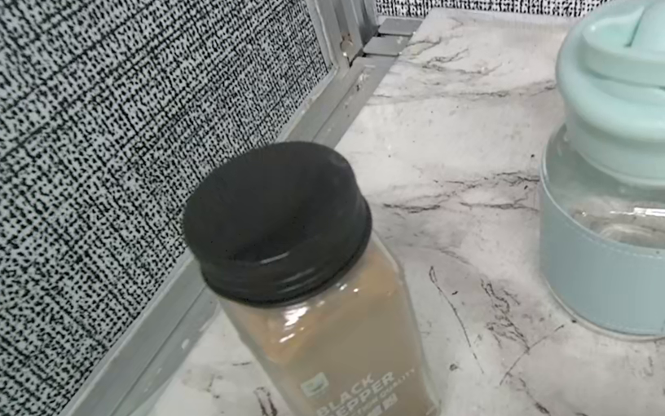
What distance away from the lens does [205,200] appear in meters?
0.14

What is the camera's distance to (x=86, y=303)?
0.31 meters

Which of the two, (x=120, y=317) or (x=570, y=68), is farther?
(x=120, y=317)

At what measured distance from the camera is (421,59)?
1.220ft

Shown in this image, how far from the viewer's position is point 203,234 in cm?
13.5

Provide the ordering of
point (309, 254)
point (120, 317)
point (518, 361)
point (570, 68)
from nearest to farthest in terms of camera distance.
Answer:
point (309, 254) → point (570, 68) → point (518, 361) → point (120, 317)

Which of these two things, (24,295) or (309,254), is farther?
(24,295)

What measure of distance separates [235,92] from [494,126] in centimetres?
17.0

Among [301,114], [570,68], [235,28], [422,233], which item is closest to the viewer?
[570,68]

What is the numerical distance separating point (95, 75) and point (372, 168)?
136mm

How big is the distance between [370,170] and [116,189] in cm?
12.8

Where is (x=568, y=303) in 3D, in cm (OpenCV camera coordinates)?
(9.0, 3.4, 19.4)

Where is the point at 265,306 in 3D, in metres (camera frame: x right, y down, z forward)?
(-0.014, 0.021, 0.131)

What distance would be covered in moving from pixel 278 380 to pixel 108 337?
0.20 meters

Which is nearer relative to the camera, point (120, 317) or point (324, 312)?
point (324, 312)

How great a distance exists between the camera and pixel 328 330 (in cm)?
13.2

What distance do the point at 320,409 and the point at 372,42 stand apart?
334 mm

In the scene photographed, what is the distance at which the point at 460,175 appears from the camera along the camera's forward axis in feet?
0.91

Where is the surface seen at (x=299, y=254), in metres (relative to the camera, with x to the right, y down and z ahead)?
(-0.006, 0.010, 0.125)

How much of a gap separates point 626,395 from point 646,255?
0.05 metres

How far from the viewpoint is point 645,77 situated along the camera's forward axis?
0.14m

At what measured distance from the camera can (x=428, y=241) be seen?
0.25 metres

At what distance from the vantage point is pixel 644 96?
137mm
